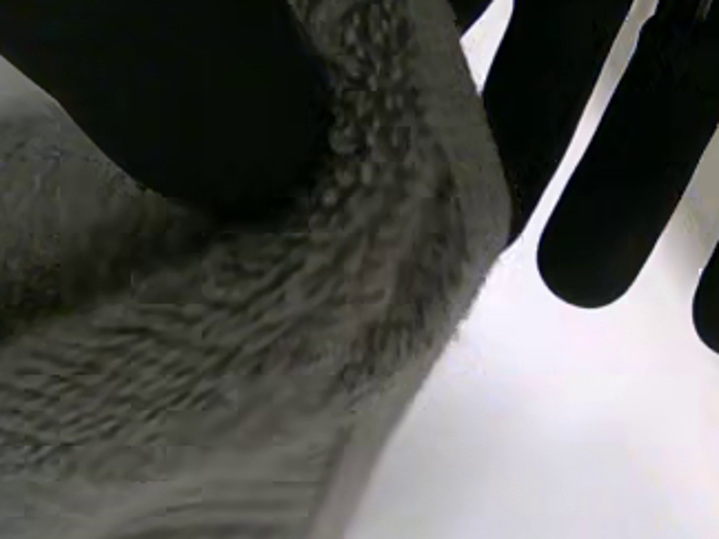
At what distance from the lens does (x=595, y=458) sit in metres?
0.384

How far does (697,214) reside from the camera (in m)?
0.592

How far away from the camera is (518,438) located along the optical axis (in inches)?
13.97

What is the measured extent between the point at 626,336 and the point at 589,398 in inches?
2.82

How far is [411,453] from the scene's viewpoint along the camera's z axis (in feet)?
1.022

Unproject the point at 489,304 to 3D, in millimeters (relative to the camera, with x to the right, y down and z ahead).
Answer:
(58, 16, 387)

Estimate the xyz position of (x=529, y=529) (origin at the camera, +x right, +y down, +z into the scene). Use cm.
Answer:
(6.6, 10.2, 33.1)

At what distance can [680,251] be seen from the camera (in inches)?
22.55

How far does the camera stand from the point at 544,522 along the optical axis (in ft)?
1.112

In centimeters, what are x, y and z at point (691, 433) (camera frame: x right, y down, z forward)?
(18.2, 9.0, 45.7)

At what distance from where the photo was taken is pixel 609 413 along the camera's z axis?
0.410 meters

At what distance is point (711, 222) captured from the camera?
0.587 meters

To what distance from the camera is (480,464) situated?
331 millimetres
